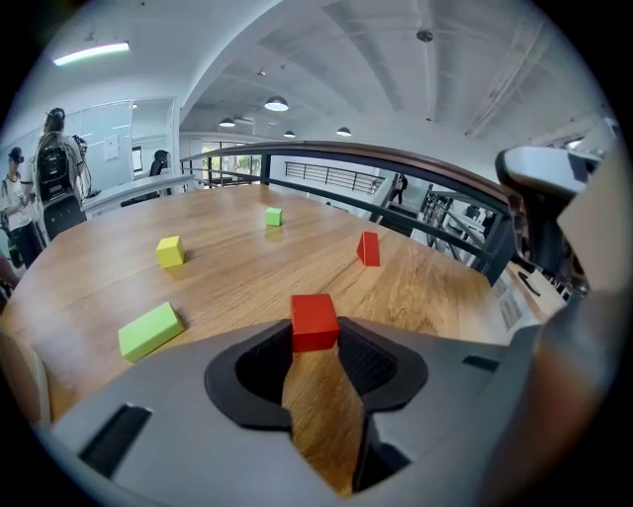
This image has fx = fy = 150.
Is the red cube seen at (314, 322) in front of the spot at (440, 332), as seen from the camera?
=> Yep.
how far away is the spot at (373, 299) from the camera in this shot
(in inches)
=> Around 6.6 inches.
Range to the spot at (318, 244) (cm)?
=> Around 27.1 centimeters.
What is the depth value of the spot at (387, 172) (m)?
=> Around 4.602 meters.
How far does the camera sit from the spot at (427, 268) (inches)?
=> Around 9.7 inches.
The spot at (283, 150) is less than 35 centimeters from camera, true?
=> Nope.
